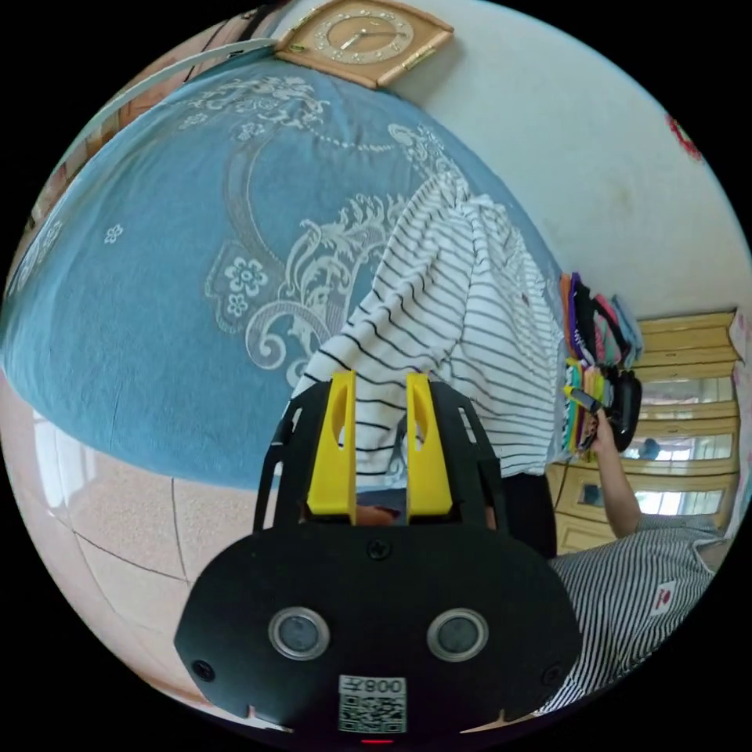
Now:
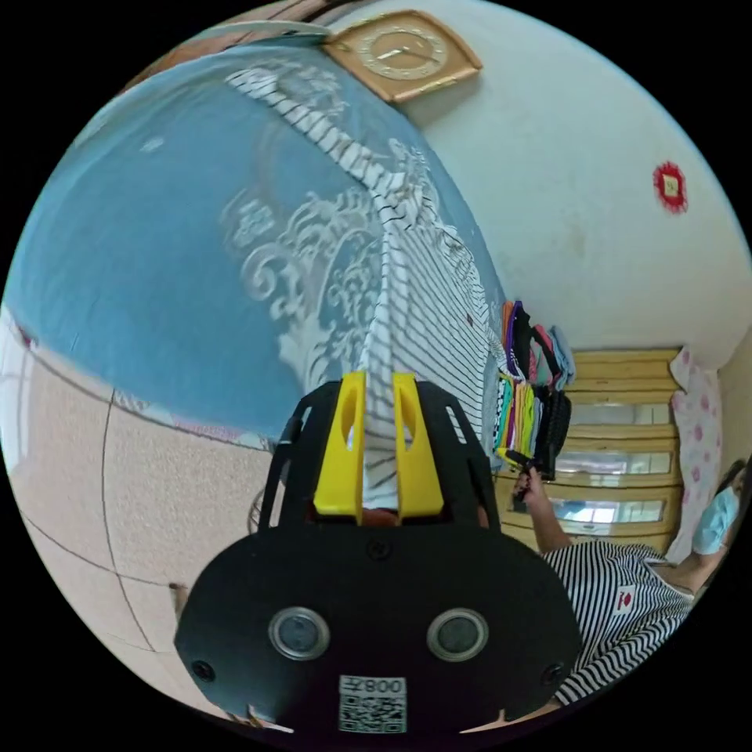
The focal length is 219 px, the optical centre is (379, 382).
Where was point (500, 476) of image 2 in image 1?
[572, 466]
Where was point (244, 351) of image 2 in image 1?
[268, 429]
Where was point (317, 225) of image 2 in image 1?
[322, 258]
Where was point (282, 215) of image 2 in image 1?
[276, 261]
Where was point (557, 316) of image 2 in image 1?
[617, 283]
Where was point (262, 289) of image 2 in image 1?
[272, 358]
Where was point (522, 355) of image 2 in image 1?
[587, 332]
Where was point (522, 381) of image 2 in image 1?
[589, 365]
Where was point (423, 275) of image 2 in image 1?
[464, 276]
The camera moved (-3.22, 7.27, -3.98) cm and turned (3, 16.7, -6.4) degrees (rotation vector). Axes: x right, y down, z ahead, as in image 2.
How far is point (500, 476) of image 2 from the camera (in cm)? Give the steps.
Same point in image 1: (572, 466)
Lens distortion: too large to triangulate
Depth ~ 165.9 cm
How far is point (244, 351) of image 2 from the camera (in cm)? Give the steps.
Same point in image 1: (268, 429)
Lens distortion: too large to triangulate
Depth ~ 19.8 cm
